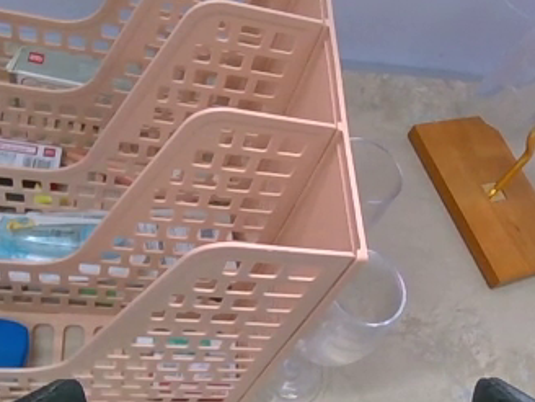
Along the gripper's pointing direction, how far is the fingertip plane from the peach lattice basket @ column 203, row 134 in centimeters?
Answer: about 21 centimeters
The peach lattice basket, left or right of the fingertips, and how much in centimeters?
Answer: 5 centimeters to the left
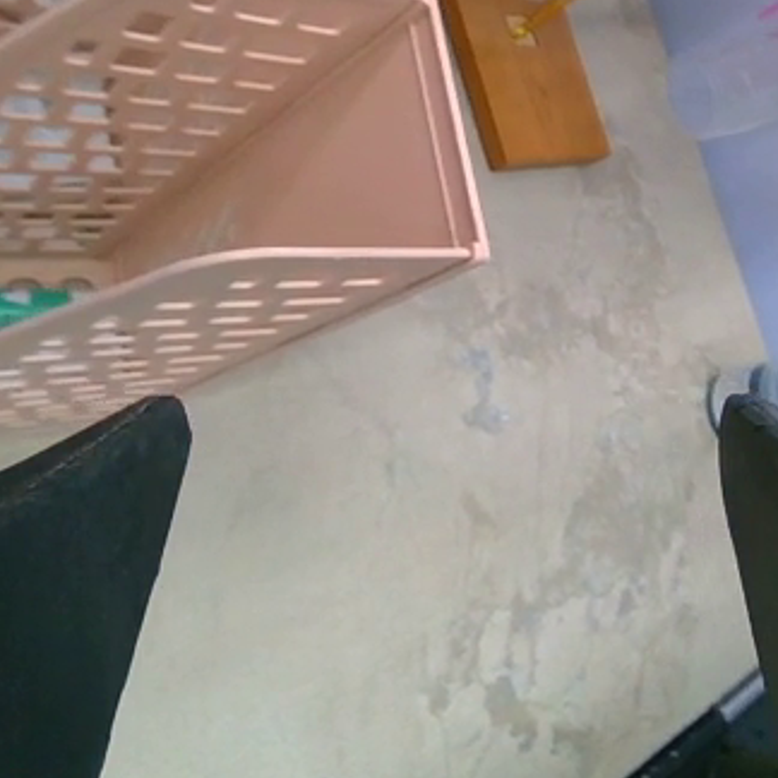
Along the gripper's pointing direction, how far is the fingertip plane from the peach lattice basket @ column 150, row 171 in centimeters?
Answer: about 19 centimeters
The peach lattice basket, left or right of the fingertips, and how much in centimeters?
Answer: 13 centimeters to the left
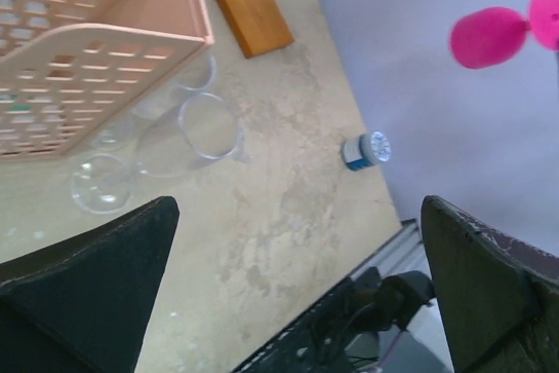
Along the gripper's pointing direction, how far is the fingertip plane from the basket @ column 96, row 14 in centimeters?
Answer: about 21 centimeters
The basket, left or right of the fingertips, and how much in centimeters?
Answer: 17 centimeters to the left
